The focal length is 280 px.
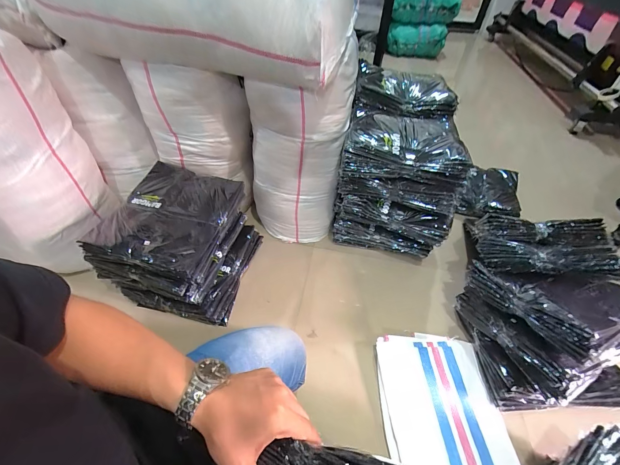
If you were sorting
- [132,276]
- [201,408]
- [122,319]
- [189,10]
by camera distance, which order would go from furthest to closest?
1. [132,276]
2. [189,10]
3. [122,319]
4. [201,408]

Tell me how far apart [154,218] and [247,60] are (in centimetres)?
44.4

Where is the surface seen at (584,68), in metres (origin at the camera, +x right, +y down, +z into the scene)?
(1.438, -0.856, 1.489)

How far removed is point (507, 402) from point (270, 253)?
2.548 feet

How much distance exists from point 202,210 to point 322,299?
0.447 metres

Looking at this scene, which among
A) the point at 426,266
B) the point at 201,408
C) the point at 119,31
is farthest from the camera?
the point at 426,266

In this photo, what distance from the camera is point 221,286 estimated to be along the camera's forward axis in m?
0.849

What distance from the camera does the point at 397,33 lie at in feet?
6.432

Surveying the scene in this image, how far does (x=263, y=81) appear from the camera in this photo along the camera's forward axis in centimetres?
66.9

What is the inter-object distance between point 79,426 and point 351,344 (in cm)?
66.8

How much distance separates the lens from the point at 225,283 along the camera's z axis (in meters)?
0.857

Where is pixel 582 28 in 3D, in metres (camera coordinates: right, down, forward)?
(1.425, -1.065, 1.487)

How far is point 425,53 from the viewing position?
210.6 cm

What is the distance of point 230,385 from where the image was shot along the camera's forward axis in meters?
0.322

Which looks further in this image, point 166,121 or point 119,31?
point 166,121

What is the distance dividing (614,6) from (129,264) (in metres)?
2.207

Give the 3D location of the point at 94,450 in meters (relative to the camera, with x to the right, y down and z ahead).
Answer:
(-0.187, 0.189, 0.247)

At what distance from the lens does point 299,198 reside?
0.929m

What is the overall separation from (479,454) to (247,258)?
0.774 m

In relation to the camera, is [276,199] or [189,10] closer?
[189,10]

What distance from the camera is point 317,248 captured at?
1.054m

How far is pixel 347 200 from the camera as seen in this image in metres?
0.872

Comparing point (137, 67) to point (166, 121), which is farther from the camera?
point (166, 121)
